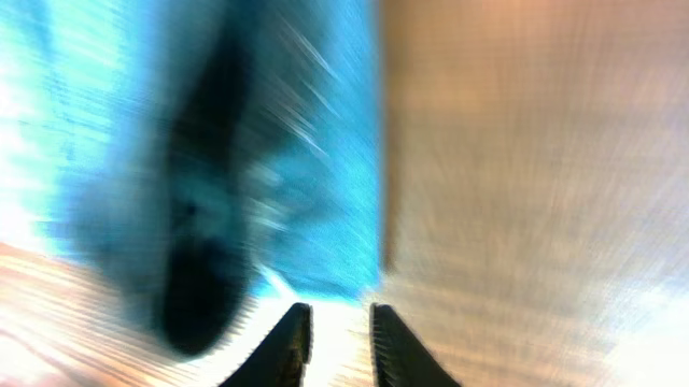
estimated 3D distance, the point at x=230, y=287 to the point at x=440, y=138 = 15.9 cm.
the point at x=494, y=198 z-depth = 15.0 cm.
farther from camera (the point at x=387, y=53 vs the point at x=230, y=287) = The point at x=230, y=287.
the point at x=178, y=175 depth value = 21.3 cm.
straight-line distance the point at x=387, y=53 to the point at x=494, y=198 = 7.8 cm.
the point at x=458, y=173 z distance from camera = 15.3 cm.
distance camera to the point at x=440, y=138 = 15.1 cm.
